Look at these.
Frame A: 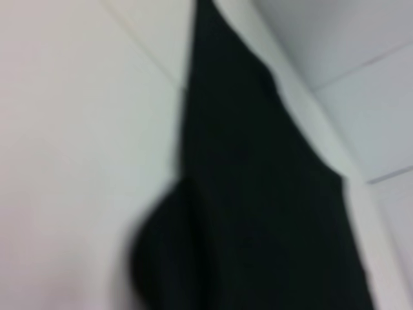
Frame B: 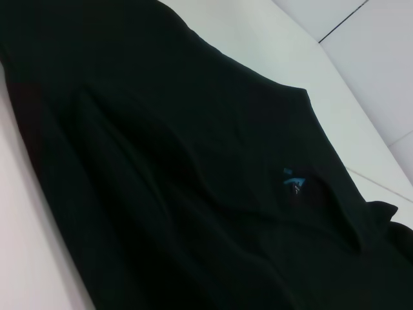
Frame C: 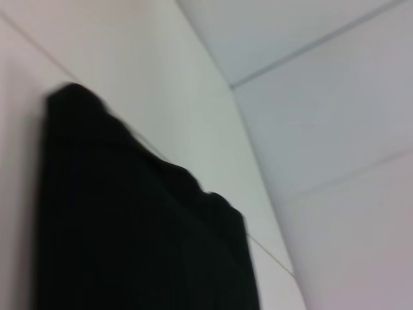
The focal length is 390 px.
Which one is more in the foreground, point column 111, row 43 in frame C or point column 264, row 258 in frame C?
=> Point column 111, row 43 in frame C
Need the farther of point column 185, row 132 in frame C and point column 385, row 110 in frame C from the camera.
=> Point column 385, row 110 in frame C
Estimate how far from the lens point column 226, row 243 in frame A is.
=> Approximately 33.4 centimetres
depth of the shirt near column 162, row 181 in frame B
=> Approximately 26.9 centimetres
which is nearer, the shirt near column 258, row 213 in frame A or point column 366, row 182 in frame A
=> The shirt near column 258, row 213 in frame A
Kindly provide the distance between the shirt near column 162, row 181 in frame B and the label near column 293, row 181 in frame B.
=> Approximately 19.8 centimetres
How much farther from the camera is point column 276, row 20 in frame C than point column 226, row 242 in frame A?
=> 63.4 centimetres
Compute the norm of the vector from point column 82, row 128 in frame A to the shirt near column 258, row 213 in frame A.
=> Approximately 23.1 centimetres
